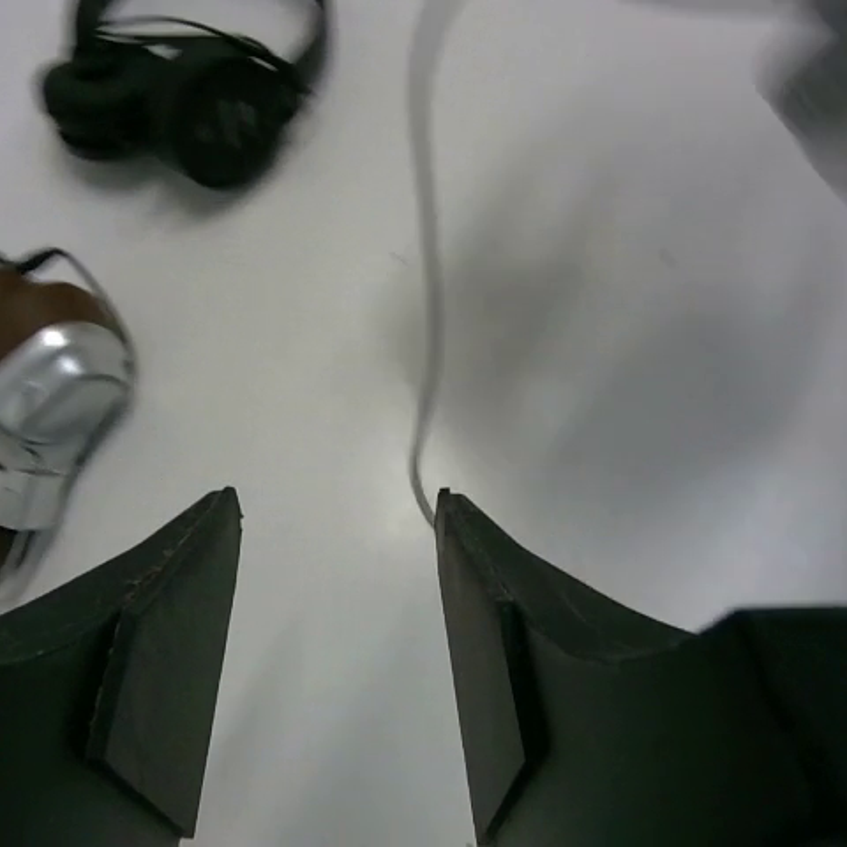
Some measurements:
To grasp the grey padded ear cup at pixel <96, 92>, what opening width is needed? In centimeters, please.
roughly 5.3 centimeters
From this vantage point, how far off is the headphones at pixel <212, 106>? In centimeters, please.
Roughly 33.8 centimeters from the viewpoint.
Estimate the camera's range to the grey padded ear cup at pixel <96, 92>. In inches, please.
13.5 inches.
